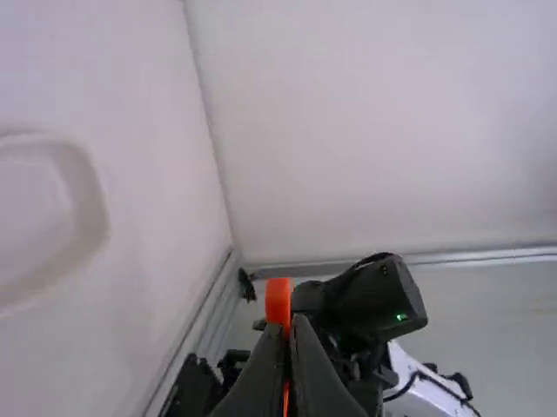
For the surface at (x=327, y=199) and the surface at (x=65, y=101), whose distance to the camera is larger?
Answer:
the surface at (x=327, y=199)
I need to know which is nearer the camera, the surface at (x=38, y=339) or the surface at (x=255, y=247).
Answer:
the surface at (x=38, y=339)
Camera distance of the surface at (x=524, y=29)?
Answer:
76.9 centimetres
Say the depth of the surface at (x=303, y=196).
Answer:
96.2 centimetres
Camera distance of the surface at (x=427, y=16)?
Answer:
77.3 centimetres
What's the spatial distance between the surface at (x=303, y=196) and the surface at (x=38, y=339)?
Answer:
70.7 centimetres
